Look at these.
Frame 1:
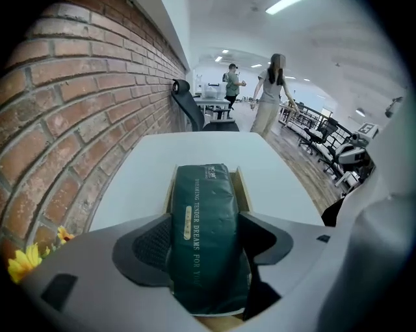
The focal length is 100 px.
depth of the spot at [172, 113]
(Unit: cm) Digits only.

98.9

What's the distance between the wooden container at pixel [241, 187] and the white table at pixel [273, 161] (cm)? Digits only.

25.6

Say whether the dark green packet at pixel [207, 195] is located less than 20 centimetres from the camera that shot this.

yes

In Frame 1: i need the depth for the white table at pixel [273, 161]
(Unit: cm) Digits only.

31.2

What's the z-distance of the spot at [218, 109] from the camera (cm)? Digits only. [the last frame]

125.6

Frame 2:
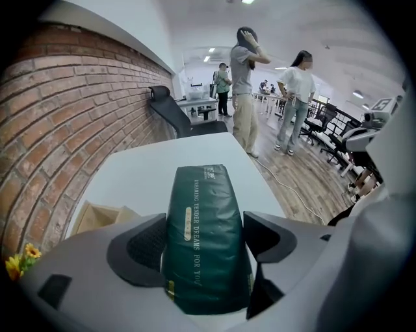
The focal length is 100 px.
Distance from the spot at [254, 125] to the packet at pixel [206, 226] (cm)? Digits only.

141.7

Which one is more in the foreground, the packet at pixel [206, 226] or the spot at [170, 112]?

packet at pixel [206, 226]

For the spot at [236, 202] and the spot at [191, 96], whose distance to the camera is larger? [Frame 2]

spot at [191, 96]

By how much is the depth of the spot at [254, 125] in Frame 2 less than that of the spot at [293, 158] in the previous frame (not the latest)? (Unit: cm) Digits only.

43.0

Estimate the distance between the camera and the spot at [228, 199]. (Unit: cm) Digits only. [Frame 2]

9.8

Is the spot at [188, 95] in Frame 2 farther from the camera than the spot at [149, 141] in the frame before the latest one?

yes

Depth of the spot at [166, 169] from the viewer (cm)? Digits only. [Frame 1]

27.3

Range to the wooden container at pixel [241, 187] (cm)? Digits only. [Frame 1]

14.2

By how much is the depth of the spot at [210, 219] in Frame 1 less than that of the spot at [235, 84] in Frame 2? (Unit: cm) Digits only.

84.3

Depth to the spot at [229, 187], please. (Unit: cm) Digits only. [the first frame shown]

10.0

